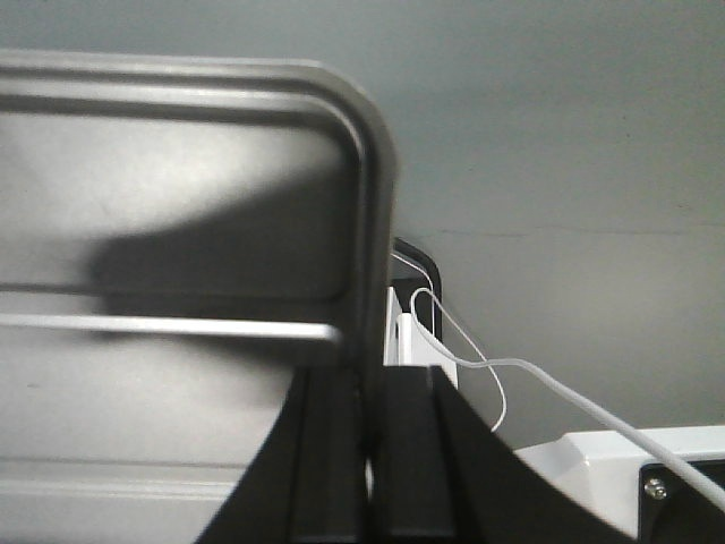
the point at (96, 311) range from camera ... 15 centimetres
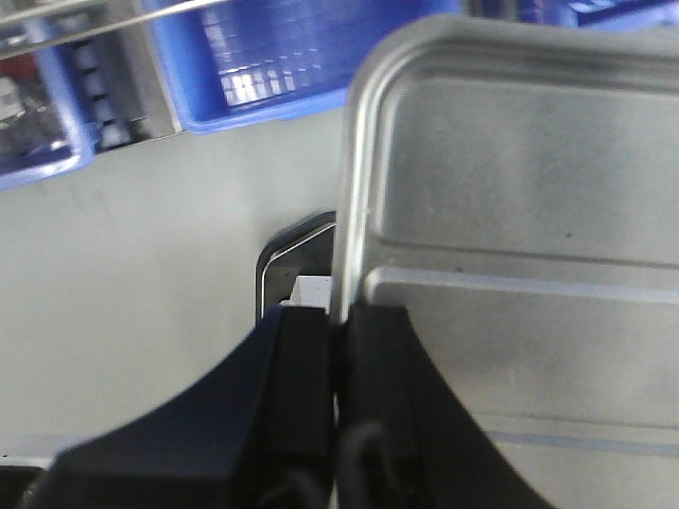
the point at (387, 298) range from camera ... 13 centimetres
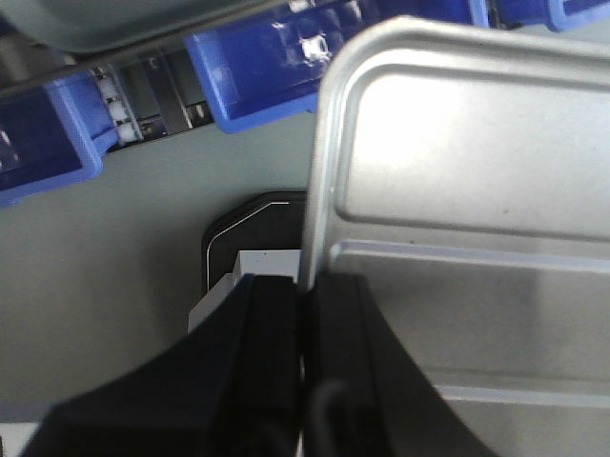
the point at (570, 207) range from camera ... 13 centimetres
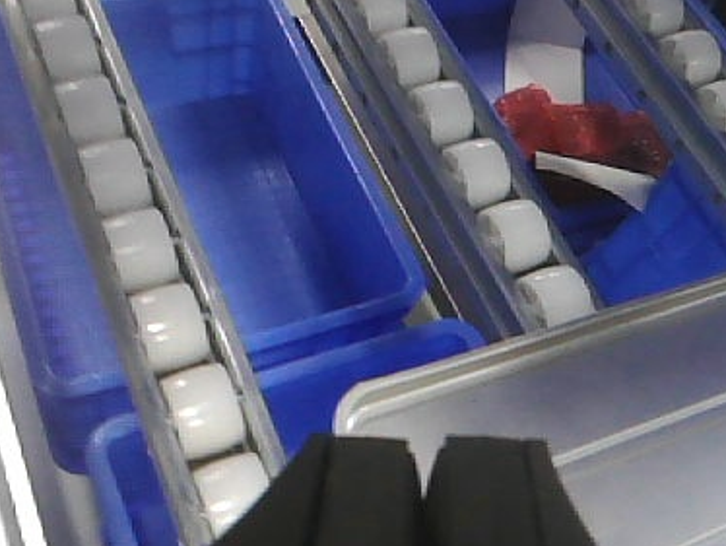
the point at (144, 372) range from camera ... 34 centimetres
